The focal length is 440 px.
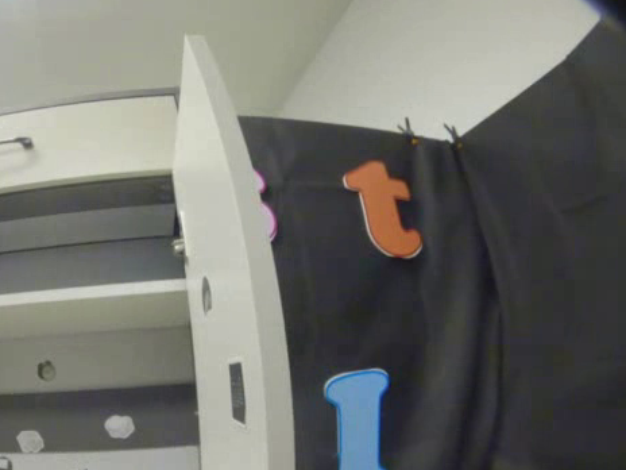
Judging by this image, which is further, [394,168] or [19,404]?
[394,168]

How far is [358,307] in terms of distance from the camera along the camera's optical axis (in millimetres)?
903

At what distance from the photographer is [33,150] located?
0.460 meters

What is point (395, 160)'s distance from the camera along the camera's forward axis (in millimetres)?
1123

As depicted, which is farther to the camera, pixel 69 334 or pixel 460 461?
pixel 460 461

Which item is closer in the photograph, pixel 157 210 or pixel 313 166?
pixel 157 210

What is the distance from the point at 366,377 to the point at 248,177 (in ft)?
2.409

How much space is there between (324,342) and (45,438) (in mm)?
571

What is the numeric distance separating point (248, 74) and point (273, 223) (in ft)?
5.816

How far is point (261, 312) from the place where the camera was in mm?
194

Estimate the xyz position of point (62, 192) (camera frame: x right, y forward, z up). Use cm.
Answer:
(-29.8, 47.2, 7.2)

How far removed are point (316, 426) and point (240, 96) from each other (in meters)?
2.229

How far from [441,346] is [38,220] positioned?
0.857m

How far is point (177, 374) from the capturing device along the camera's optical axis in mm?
679

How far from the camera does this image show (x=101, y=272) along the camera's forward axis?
67.7cm

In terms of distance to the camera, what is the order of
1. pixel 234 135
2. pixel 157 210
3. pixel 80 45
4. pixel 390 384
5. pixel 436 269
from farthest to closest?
pixel 80 45
pixel 436 269
pixel 390 384
pixel 157 210
pixel 234 135

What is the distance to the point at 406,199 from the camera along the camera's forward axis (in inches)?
42.04

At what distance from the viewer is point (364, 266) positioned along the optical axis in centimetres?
94.5

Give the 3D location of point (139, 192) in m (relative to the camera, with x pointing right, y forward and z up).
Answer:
(-0.218, 0.531, 0.067)

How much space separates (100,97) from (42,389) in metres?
0.554

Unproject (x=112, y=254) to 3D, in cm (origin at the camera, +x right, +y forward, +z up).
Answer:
(-34.6, 69.7, -3.3)

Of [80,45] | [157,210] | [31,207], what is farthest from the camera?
[80,45]

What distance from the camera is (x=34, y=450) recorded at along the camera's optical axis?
52.4 centimetres
